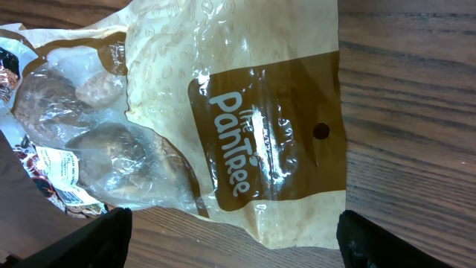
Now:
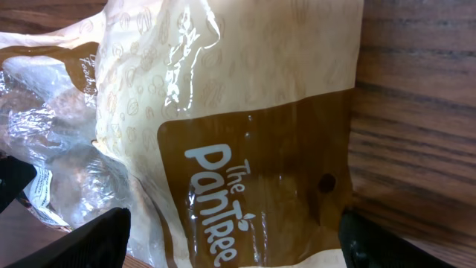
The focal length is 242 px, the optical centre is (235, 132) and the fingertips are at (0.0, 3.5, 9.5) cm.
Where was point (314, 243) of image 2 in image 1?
[313, 183]
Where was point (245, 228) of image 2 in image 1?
[255, 164]
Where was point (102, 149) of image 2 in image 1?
[135, 116]
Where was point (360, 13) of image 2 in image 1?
out of view
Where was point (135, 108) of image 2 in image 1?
[169, 72]
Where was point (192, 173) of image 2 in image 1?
[215, 115]
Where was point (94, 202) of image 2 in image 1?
[124, 169]
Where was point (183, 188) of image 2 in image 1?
[209, 128]
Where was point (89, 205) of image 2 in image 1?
[120, 173]
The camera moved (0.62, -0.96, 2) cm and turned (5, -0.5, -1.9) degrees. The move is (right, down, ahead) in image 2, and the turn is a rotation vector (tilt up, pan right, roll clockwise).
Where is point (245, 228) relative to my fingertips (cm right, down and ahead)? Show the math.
Same point in image 1: (255, 164)
Lens distortion: small
Without the rotation = (255, 164) rotated by (-5, 0.5, 1.9) degrees = (256, 187)
Disparity in y = 187 - 228 = -41 px
Pixels from centre = 187 - 132 = 55 px
Depth = (focal length · move down - pixels from centre · move ahead) / disparity = (242 · (-0.96) - 55 · 2) / (-41) = (-232.32 - 110) / (-41) = -342.32 / (-41) = 8.3 cm
Right of the camera = (x - centre x) · depth / focal length = (245 - 235) · 8.3 / 242 = 0.3 cm
Down from the camera = (y - centre y) · depth / focal length = (228 - 132) · 8.3 / 242 = 3.3 cm
Offset = (right, down, depth) - fingertips = (0.3, 3.3, 8.3) - (0.0, 3.5, 9.5) = (0.3, -0.2, -1.2) cm
Would closing now pinch that exact spot? yes
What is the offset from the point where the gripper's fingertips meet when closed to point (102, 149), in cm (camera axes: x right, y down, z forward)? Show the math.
Same point in image 1: (135, 116)
Lens distortion: small
Without the rotation = (135, 116) rotated by (-5, 0.5, 1.9) degrees = (138, 134)
Disparity in x = 138 - 102 = 36 px
Pixels from centre = 138 - 235 = -97 px
Depth = (focal length · move right - pixels from centre · move ahead) / disparity = (242 · 0.62 - (-97) · 2) / 36 = (150.04 - (-194)) / 36 = 344.04 / 36 = 9.6 cm
Right of the camera = (x - centre x) · depth / focal length = (102 - 235) · 9.6 / 242 = -5.3 cm
Down from the camera = (y - centre y) · depth / focal length = (149 - 132) · 9.6 / 242 = 0.7 cm
Offset = (right, down, depth) - fingertips = (-5.3, 0.7, 9.6) - (0.0, 3.5, 9.5) = (-5.3, -2.8, 0.1) cm
Would closing now pinch that exact spot? no
